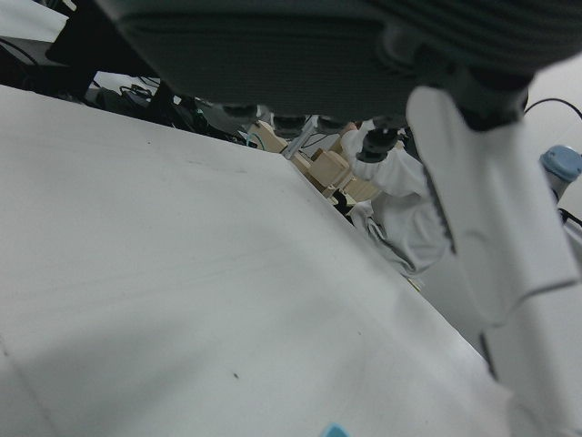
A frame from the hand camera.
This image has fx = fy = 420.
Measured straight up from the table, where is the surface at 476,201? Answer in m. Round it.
0.32 m.
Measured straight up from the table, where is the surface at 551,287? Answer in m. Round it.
0.32 m.
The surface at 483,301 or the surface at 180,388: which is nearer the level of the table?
The surface at 180,388.
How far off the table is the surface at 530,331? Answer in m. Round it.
0.31 m.
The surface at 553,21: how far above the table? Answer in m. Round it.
0.35 m.
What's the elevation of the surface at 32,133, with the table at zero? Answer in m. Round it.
0.00 m.
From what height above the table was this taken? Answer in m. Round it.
0.32 m.
